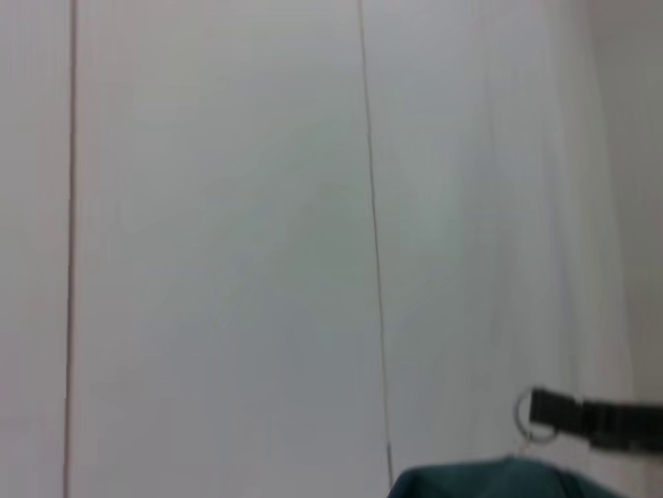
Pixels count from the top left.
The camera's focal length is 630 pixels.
As for the point at column 553, row 313 and the point at column 560, row 131, the farther away is the point at column 560, row 131.
The point at column 604, row 214 appears at a camera distance of 60.8 in.
The camera sees the point at column 35, row 105 at a depth of 16.7 in.
Ranking the point at column 607, row 292 and the point at column 394, row 131 by depth, the farther comes out as the point at column 607, row 292.
From where the picture was taken, the point at column 54, row 330 is about 16.2 in away.
A string stretched from the point at column 560, row 131 to the point at column 35, row 105 would measure 45.9 in.
The distance separating the point at column 394, row 131 and the point at column 54, row 330 is roughly 20.1 in.
